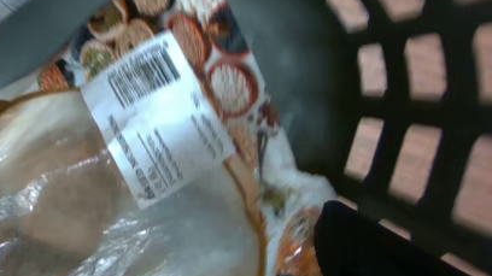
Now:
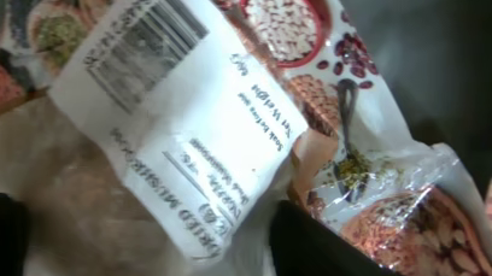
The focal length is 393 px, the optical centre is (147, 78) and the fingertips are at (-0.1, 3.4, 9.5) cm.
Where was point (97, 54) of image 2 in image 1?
[116, 73]
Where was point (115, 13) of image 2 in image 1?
[132, 54]
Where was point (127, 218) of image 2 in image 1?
[103, 168]
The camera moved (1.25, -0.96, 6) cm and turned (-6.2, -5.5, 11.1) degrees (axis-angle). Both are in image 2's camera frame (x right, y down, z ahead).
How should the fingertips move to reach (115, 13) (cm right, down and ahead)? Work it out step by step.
Same point in image 1: (132, 54)
Lens distortion: small
With the camera's turn undone = (132, 54) rotated by (6.2, 5.5, -11.1) degrees = (161, 11)
Shift in x = 161 - 115 = 46 px
Pixels from centre = 161 - 147 = 14 px
Depth = (focal length * move right - pixels from centre * move ahead) / shift = (393 * 1.25 - 14 * 6) / 46 = (491.25 - 84) / 46 = 407.25 / 46 = 8.9 cm
Right of the camera = (x - centre x) * depth / focal length = (115 - 147) * 8.9 / 393 = -0.7 cm
Down from the camera = (y - centre y) * depth / focal length = (13 - 78) * 8.9 / 393 = -1.5 cm
From the fingertips = (right, down, depth) - fingertips = (-0.7, -1.5, 8.9) - (-0.1, 3.4, 9.5) = (-0.6, -4.9, -0.6) cm
Between the fingers? no
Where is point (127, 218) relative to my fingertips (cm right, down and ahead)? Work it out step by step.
Same point in image 1: (103, 168)
Lens distortion: small
With the camera's turn undone = (103, 168) rotated by (6.2, 5.5, -11.1) degrees = (155, 127)
Shift in y = 127 - 218 = -91 px
Pixels from centre = 127 - 78 = 49 px
Depth = (focal length * move down - pixels from centre * move ahead) / shift = (393 * (-0.96) - 49 * 6) / (-91) = (-377.28 - 294) / (-91) = -671.28 / (-91) = 7.4 cm
Right of the camera = (x - centre x) * depth / focal length = (127 - 147) * 7.4 / 393 = -0.4 cm
Down from the camera = (y - centre y) * depth / focal length = (218 - 78) * 7.4 / 393 = 2.6 cm
From the fingertips = (right, down, depth) - fingertips = (-0.4, 2.6, 7.4) - (-0.1, 3.4, 9.5) = (-0.3, -0.8, -2.1) cm
Between the fingers? maybe
